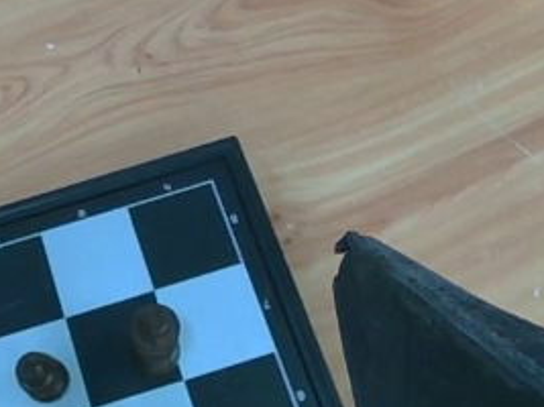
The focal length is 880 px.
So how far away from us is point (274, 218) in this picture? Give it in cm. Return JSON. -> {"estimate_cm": 37.3}
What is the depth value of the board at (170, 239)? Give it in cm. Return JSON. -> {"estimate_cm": 34.5}
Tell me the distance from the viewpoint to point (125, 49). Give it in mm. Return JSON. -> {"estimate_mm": 393}
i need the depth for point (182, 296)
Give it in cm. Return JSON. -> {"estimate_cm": 33.8}
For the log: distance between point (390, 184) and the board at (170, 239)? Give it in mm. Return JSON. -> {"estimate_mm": 98}
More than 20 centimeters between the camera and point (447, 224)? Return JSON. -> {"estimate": true}
